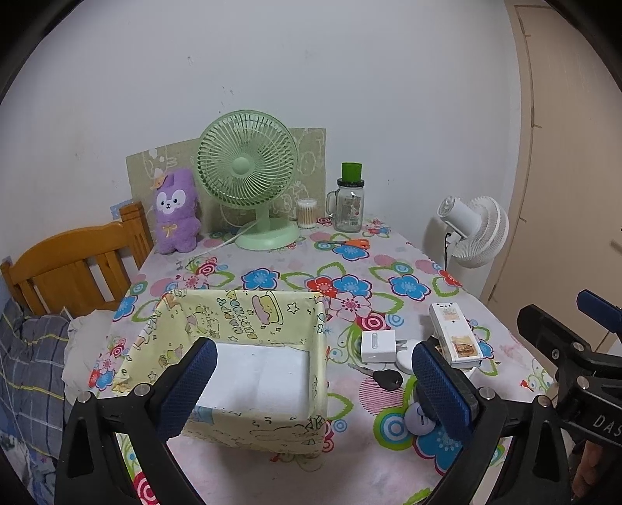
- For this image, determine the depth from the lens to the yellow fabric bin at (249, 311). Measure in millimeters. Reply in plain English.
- The yellow fabric bin at (249, 311) sits 276 mm from the camera.
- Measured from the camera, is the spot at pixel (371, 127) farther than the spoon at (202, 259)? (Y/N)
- The camera can't see the spoon from here.
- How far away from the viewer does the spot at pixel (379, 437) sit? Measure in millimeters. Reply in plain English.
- The z-distance from the camera to the spot at pixel (379, 437) is 205 mm.
